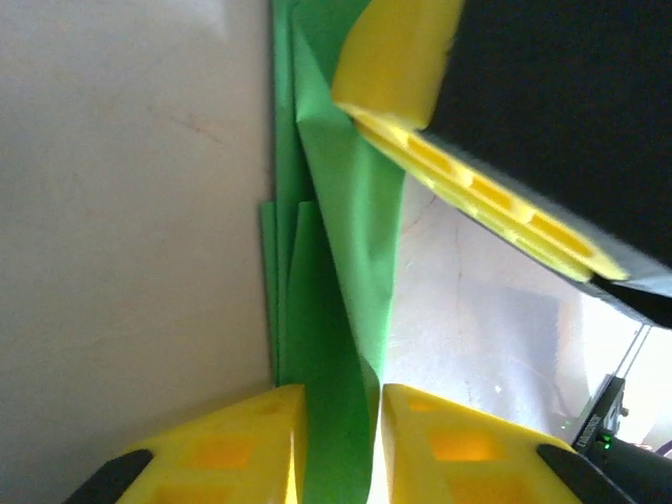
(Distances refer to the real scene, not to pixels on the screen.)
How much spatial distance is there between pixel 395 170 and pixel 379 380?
0.06 meters

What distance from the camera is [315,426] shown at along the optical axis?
0.10 meters

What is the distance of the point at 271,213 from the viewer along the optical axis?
0.281 feet

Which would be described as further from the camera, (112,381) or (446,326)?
(446,326)

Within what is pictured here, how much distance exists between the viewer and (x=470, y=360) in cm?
16.8

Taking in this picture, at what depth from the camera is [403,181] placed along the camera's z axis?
0.359 ft

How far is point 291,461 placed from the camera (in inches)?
2.71

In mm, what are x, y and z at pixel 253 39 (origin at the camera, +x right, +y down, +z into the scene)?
(-16, -41, 79)

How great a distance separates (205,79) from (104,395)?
0.06m

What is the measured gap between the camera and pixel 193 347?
0.08m

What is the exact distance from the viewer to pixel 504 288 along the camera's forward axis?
17.9 cm

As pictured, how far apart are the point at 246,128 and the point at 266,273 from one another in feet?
0.10

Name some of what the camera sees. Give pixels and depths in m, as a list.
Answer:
- paper [338, 263]: 0.093 m

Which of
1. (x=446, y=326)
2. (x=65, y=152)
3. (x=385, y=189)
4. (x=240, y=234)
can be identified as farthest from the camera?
(x=446, y=326)

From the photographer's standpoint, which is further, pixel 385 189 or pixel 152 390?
pixel 385 189

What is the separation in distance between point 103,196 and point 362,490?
9.2 centimetres

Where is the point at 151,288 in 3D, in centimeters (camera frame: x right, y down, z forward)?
(-3.3, 0.7, 7.3)

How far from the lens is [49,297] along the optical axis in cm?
6.2
